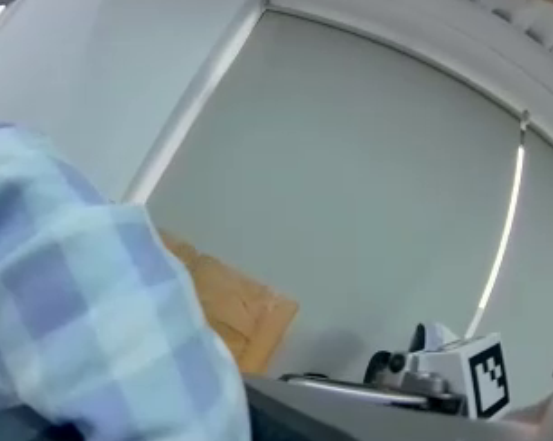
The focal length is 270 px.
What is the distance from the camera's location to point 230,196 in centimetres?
129.9

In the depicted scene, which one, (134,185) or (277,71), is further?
(277,71)

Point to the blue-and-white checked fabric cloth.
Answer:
(74, 315)

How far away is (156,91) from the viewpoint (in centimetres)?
119.0

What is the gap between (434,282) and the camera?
1313 millimetres

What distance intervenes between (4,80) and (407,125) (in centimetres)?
260.8

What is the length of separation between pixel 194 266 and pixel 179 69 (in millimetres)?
989

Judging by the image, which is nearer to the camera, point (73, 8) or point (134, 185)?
point (134, 185)

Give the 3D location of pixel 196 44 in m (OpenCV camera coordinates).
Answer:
(-0.364, -0.940, 1.269)

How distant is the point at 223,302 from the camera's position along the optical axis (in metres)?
0.982

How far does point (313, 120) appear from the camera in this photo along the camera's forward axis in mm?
1421

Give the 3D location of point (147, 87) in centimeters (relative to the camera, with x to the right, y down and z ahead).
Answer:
(-60.6, -68.9, 119.4)

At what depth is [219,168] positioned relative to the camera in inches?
52.12

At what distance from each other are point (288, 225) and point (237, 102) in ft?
2.324

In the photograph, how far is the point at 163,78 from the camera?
1.211m

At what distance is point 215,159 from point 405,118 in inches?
40.84

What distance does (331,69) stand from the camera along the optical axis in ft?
4.922

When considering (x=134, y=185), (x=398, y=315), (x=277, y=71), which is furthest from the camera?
(x=277, y=71)
